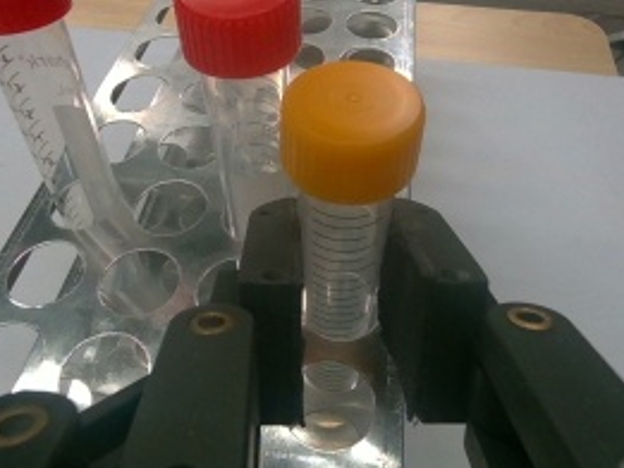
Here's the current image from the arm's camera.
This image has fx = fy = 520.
> Estimate the camera's range to point (3,225). Round it.
23 centimeters
> Estimate the camera's range to point (8,79). Round it.
10 centimeters
> Estimate the camera's range to point (154,34). Round it.
19 centimeters
> Estimate the camera's range to point (472,380). Round it.
8 centimeters
